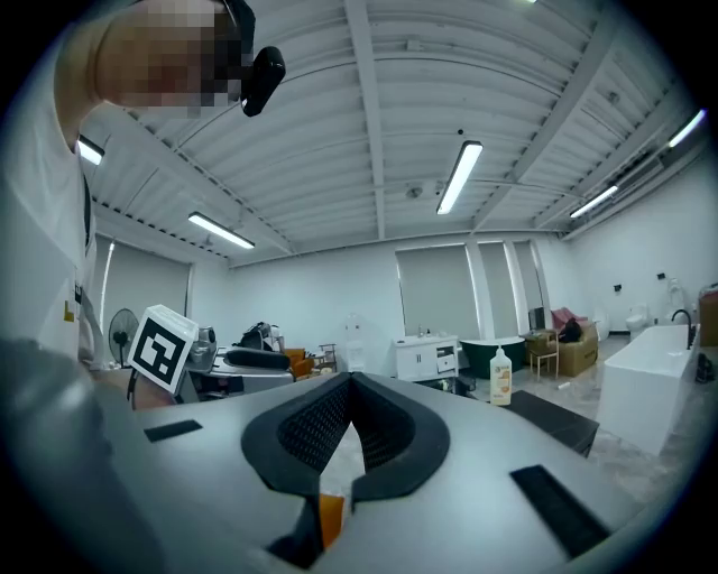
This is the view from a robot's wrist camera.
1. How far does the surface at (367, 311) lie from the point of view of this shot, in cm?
306.4 cm
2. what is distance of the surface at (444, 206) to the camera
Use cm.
191.8 cm
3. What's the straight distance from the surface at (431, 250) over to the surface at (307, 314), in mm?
2732 mm
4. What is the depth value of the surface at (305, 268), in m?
3.341 m
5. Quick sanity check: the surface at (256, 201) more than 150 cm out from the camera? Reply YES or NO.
YES
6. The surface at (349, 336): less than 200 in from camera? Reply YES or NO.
YES
